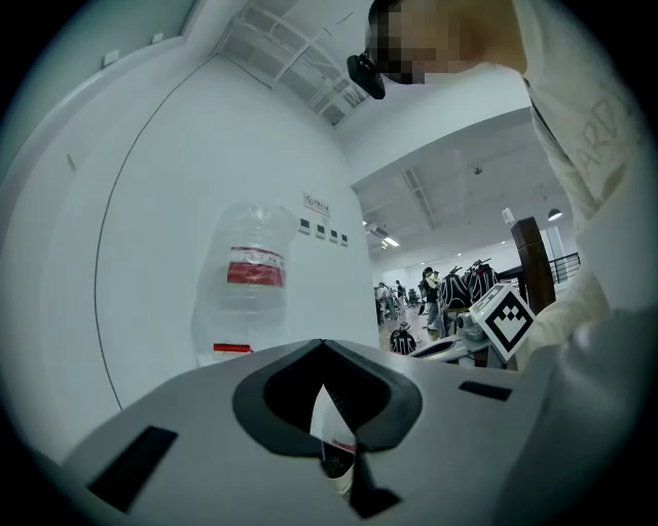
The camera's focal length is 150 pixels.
- pixel (422, 257) depth estimate (m): 5.25
- distance camera to pixel (427, 275) (m): 3.79
- camera-to-pixel (372, 253) distance (m): 5.65
